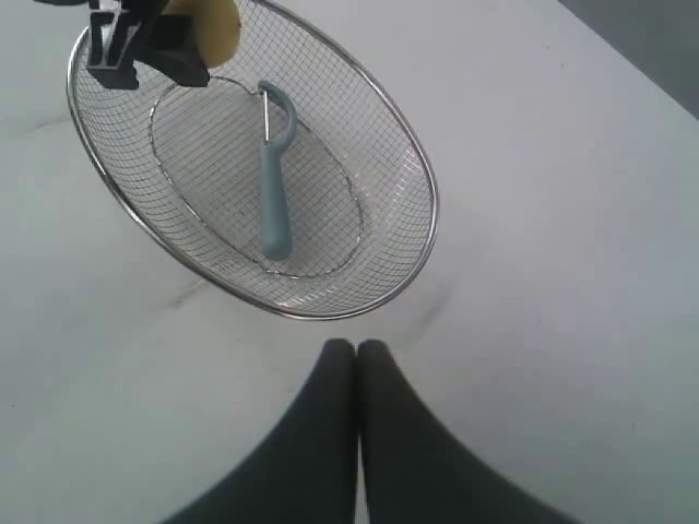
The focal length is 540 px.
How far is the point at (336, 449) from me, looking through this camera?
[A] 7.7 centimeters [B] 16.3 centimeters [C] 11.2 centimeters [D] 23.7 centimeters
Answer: A
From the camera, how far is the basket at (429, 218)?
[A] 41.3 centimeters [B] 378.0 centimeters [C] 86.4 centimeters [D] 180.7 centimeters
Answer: A
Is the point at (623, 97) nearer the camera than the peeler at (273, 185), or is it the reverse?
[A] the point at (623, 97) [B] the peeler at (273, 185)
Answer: B
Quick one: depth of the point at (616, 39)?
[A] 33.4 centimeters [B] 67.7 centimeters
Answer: B
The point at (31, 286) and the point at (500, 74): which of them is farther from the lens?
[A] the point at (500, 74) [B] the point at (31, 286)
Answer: A
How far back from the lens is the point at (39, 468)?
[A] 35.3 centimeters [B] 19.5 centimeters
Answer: A
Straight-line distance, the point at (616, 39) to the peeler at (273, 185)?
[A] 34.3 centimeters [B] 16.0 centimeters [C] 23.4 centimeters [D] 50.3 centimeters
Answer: D
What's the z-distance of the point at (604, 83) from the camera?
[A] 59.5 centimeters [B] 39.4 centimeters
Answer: A
